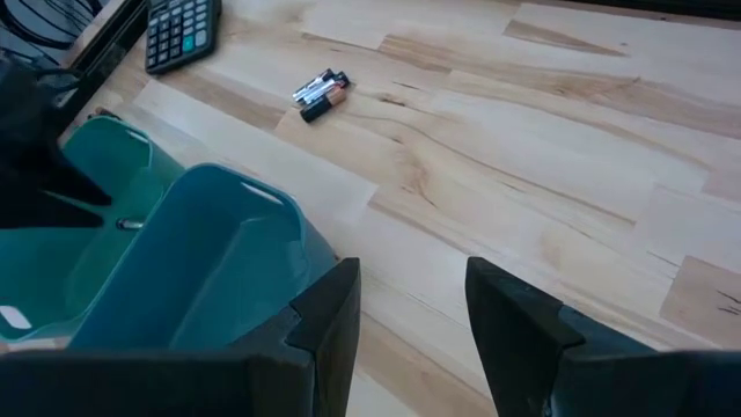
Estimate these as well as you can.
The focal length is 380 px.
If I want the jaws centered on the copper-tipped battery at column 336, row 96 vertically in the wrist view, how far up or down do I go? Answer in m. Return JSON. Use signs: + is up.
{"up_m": 0.031}

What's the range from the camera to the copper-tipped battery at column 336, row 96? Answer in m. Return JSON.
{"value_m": 0.384}

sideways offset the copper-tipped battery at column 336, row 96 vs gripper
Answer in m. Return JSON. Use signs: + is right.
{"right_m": -0.051}

